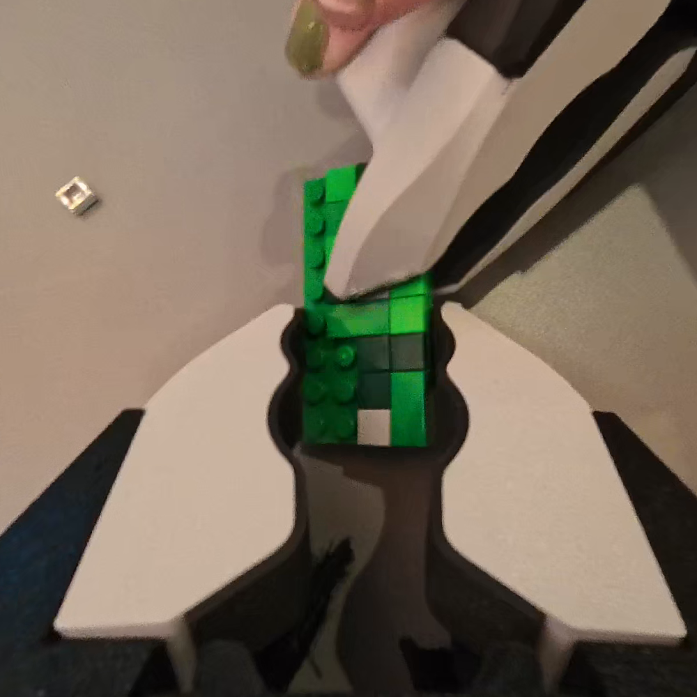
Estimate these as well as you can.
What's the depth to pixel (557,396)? about 9.6 centimetres
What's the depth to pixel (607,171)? about 15.7 centimetres
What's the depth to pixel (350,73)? about 11.0 centimetres
